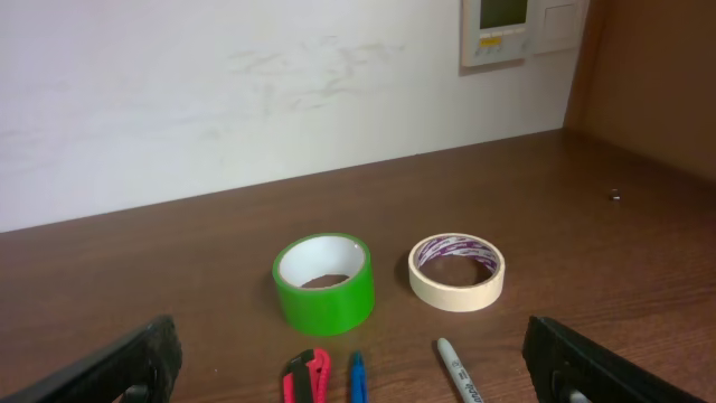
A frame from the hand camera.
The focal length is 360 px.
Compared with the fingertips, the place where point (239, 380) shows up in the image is lower.
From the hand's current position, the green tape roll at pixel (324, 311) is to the left.
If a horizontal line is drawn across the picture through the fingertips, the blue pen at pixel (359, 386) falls below it.
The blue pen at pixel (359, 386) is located 19.6 cm from the end effector's fingertips.
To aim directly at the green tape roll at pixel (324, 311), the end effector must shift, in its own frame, down.
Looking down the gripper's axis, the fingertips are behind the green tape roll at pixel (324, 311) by 16.7 cm.
